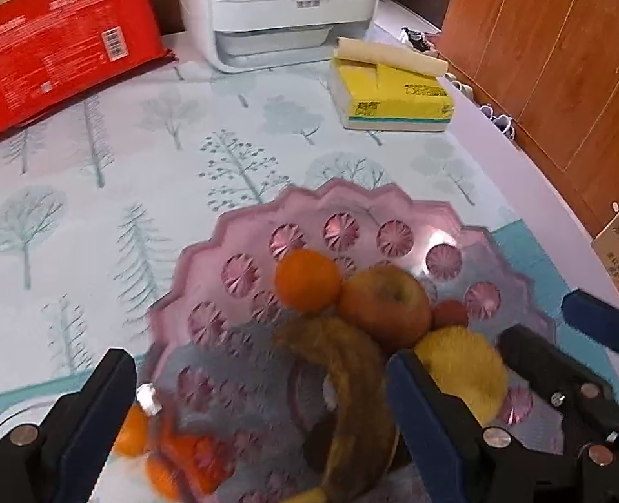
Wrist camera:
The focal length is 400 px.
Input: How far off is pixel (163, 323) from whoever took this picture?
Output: 21.5 centimetres
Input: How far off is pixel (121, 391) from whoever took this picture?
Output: 9.6 centimetres
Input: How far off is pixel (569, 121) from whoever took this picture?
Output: 144.6 centimetres
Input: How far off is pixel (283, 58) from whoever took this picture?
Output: 50.0 centimetres
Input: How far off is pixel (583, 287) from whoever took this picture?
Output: 36.9 centimetres
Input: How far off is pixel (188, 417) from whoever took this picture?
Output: 20.3 centimetres
